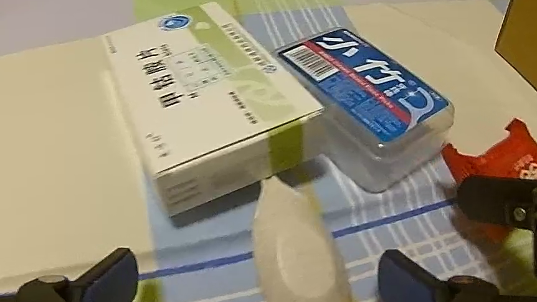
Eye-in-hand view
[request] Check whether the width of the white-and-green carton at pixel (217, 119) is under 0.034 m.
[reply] nope
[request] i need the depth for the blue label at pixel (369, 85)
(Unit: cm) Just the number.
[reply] 20.4
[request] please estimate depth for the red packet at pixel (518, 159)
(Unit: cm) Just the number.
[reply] 17.6
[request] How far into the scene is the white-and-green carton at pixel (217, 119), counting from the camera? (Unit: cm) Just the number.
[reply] 18.1
